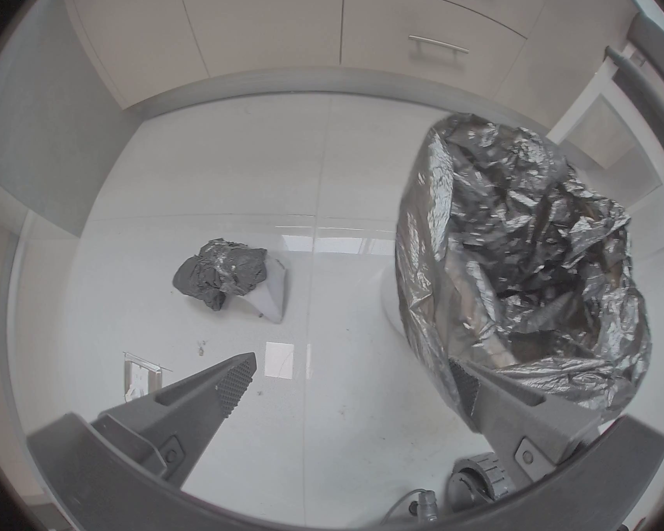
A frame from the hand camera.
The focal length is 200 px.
What is the distance between the camera and point (306,441)? -> ~26.5 cm
What is the distance between the camera and point (226,169)? -> ~41.5 cm
What is the distance between the camera and point (416,434)? -> ~26.3 cm
What is the distance between the camera and point (193,359)? -> ~30.4 cm
What is the distance between the camera and point (398,422)? -> ~27.1 cm
